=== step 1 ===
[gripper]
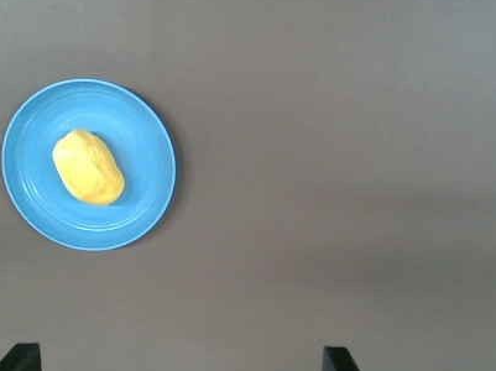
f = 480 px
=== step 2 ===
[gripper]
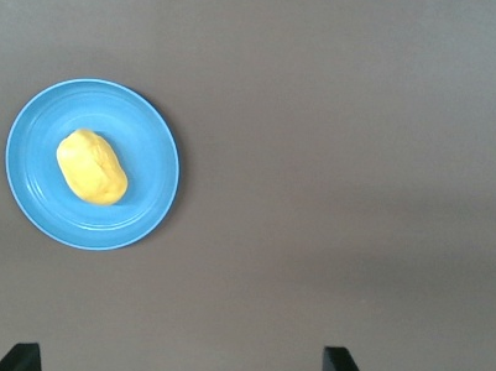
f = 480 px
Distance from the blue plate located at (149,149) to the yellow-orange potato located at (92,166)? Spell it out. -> three inches
